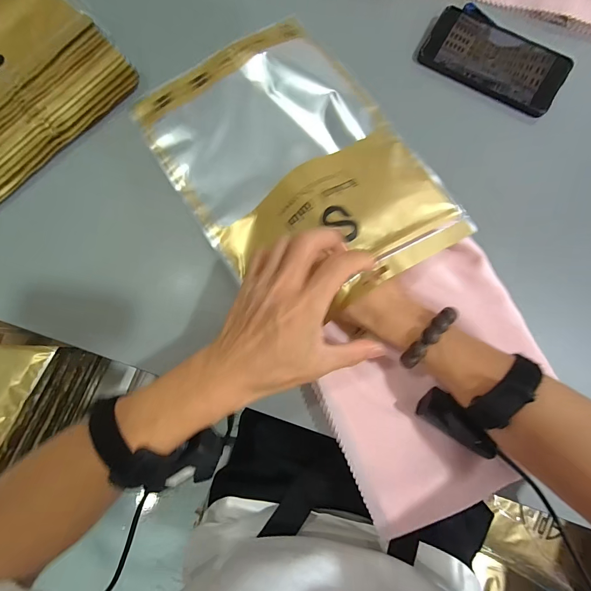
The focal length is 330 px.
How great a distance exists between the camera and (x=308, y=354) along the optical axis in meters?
0.252

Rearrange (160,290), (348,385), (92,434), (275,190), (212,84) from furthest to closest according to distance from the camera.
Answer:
(160,290) → (212,84) → (275,190) → (348,385) → (92,434)

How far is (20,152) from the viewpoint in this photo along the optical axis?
37.8 centimetres

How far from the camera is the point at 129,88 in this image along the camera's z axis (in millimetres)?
397

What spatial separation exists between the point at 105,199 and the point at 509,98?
51.8 centimetres

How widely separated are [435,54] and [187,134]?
31.6cm

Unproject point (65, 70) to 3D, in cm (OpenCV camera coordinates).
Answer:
(-27.0, -26.4, 38.2)

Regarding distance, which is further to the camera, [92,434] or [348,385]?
[348,385]

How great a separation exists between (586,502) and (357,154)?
0.348m

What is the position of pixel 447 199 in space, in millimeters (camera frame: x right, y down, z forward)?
(158, -99, 338)

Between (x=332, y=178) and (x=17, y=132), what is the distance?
36.8cm

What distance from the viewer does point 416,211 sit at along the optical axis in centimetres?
33.0

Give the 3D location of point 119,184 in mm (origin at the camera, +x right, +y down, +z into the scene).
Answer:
(-234, -148, 434)

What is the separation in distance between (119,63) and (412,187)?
14.77 inches

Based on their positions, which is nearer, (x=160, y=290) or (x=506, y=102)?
(x=506, y=102)

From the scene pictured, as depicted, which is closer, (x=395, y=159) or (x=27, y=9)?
(x=395, y=159)

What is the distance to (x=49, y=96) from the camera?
38.1cm

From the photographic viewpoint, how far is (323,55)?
0.385m

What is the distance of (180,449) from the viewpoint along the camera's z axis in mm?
273

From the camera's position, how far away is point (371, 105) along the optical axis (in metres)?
0.369

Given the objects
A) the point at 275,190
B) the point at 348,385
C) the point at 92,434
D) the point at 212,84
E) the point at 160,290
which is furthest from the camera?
the point at 160,290

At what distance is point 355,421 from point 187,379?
0.167 meters

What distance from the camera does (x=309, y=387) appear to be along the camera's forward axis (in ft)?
1.124
